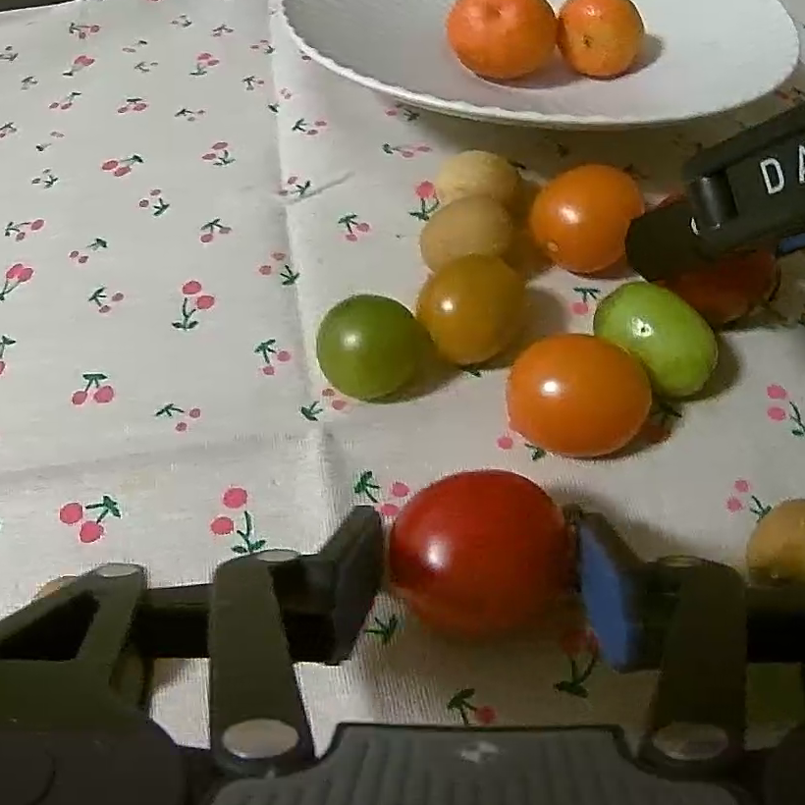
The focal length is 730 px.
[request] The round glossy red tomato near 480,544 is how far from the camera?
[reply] 13.0 centimetres
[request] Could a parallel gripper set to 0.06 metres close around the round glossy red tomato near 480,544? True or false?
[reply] True
